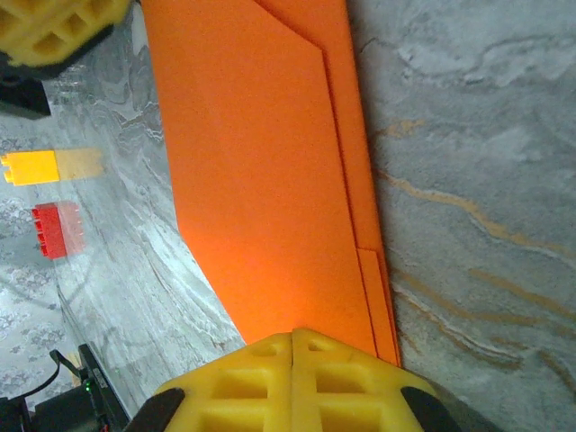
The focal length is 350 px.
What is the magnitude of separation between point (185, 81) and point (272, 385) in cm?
9.4

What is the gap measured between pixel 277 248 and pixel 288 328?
2.3cm

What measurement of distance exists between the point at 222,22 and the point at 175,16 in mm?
29

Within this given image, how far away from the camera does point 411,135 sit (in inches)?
2.38

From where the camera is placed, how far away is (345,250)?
0.074m

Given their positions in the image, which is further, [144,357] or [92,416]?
[92,416]

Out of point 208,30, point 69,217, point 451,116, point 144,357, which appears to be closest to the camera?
point 451,116

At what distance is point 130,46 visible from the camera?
0.147m

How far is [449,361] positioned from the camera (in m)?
0.063

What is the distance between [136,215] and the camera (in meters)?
0.188

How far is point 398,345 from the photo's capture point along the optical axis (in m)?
0.072

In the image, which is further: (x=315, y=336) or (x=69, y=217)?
(x=69, y=217)

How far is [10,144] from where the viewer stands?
545 millimetres

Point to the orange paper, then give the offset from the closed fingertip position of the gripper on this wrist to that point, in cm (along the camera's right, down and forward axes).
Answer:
(261,180), offset (-0.8, -4.5, -0.2)

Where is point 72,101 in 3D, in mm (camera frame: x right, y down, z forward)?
(-156, -83, 251)

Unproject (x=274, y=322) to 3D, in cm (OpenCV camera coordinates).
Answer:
(-0.4, 3.1, 10.2)

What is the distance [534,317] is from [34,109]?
0.196 meters

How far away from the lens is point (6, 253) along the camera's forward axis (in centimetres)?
56.8
